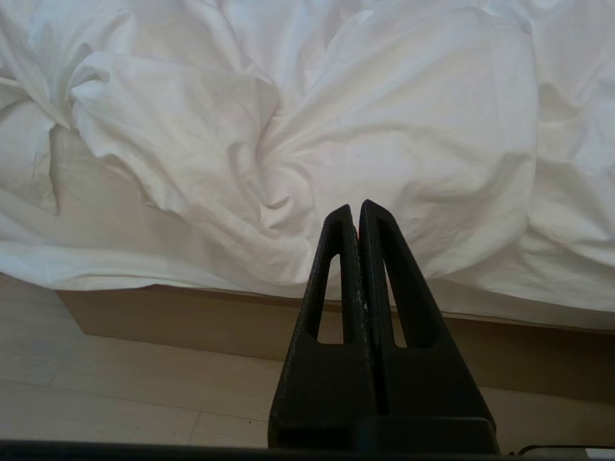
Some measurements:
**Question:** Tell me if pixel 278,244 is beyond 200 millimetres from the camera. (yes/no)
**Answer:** yes

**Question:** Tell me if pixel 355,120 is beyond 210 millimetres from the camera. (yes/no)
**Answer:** yes

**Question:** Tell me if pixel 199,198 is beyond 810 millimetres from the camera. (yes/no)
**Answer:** no

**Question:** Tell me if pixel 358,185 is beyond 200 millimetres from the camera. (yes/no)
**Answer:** yes

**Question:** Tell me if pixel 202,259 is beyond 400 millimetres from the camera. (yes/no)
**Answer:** yes

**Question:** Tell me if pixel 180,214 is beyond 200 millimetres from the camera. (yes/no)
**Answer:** yes

